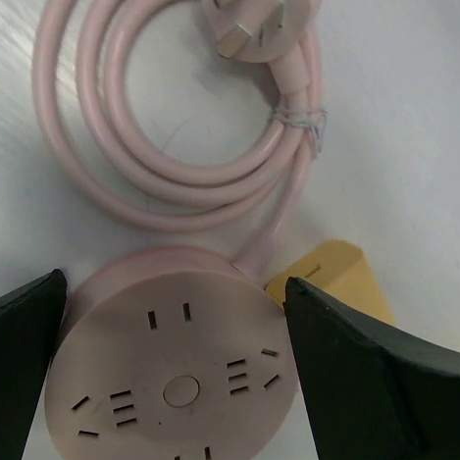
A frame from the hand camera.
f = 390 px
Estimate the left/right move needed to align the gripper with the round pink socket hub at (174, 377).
Right by 0.1 centimeters

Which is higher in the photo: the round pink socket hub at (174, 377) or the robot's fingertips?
The robot's fingertips

